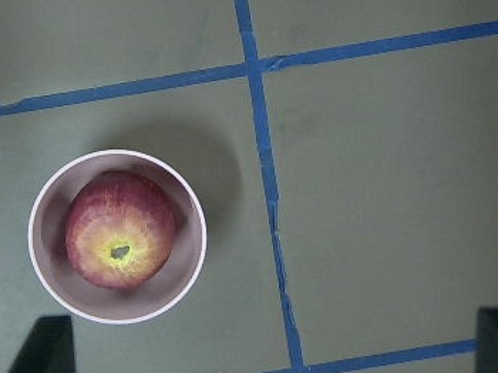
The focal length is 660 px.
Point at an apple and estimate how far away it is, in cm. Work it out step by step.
Pixel: (118, 232)
Endpoints: (109, 288), (132, 173)
Apparent size = sqrt((132 - 109)**2 + (288 - 173)**2) = 117 px
Actual size ~ 7.9 cm
Depth = focal length * actual size / apparent size = 660 * 7.9 / 117 = 44.6 cm
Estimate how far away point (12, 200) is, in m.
0.497
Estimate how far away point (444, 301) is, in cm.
50.2
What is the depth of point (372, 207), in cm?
49.6
